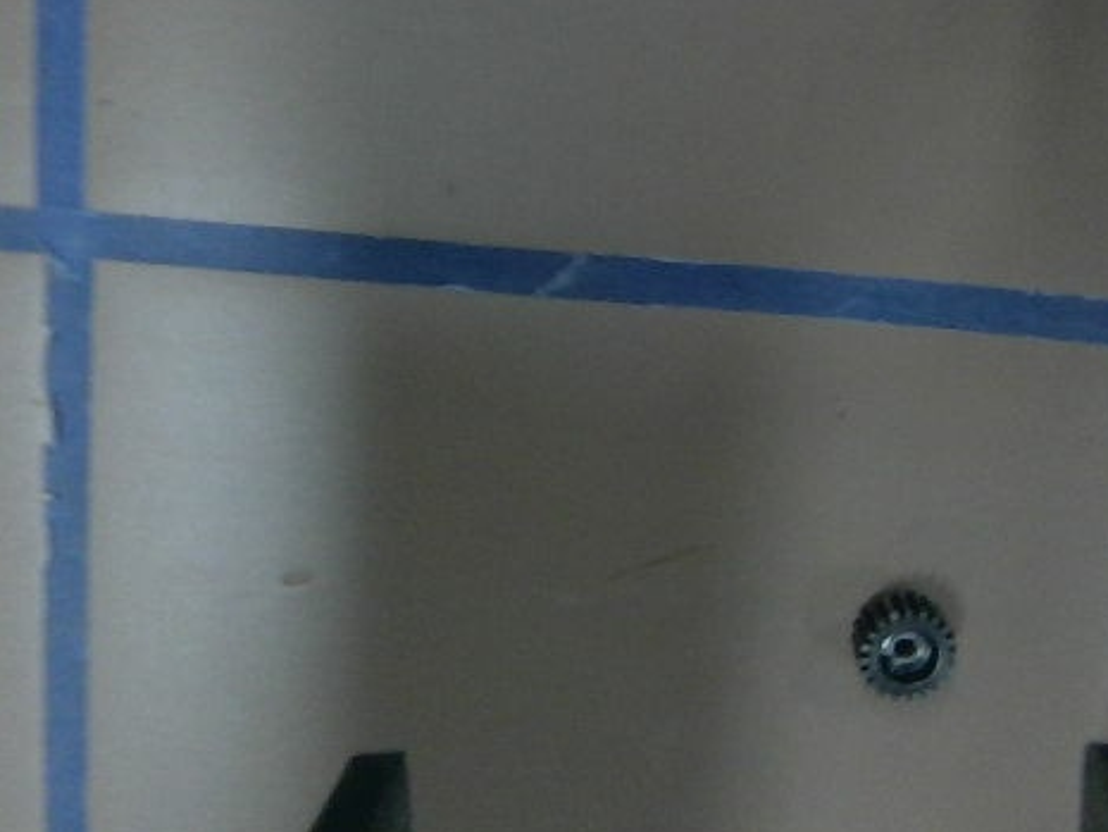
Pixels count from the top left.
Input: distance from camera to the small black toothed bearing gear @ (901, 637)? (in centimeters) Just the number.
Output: 24.7
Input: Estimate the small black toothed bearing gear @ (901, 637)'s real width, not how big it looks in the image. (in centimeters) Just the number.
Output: 2.2
